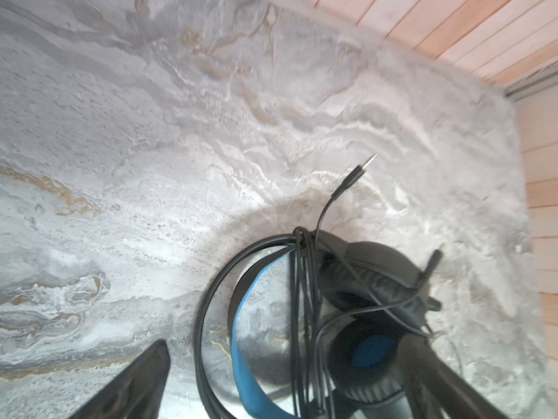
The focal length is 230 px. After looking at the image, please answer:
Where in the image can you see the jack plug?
[368,163]

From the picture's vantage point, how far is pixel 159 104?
22.3 cm

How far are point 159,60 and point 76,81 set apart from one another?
69mm

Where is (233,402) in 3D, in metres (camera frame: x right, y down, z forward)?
(-0.043, 0.171, 0.218)

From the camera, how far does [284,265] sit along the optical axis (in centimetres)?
25.5

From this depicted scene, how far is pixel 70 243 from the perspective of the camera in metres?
0.184

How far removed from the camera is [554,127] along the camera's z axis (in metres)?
0.517

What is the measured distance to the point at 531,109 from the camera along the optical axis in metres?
0.548

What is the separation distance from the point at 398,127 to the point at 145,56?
0.335m

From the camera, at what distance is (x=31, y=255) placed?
0.174 meters

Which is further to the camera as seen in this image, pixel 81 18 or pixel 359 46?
pixel 359 46

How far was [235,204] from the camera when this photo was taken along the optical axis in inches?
9.49

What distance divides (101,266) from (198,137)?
13.3 centimetres

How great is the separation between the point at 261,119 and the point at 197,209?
0.116 meters

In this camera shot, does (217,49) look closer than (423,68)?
Yes

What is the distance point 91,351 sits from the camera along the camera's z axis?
18.2cm

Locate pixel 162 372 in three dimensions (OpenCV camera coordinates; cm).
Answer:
(-4.5, 5.8, 8.9)

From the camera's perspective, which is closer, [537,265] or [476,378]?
[476,378]
